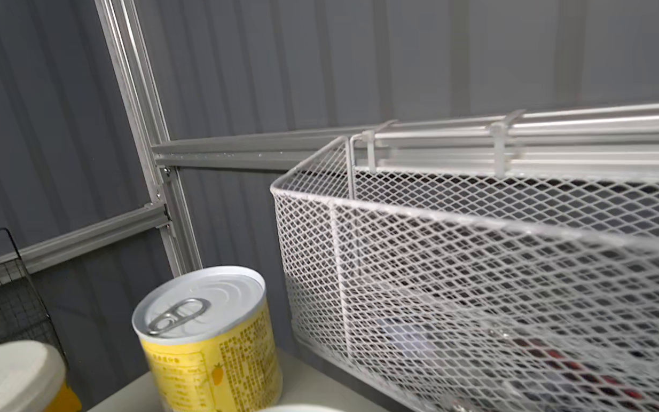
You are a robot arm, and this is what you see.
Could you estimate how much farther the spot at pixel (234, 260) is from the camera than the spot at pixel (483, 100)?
28.7 cm
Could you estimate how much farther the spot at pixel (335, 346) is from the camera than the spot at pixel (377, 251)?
4.5 cm
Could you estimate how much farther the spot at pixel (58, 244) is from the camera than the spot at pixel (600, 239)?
34.8 cm
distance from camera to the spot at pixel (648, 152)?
19.4 cm
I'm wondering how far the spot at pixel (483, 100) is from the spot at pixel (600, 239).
15.6 cm
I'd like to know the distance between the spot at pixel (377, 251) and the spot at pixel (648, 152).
12.8 cm
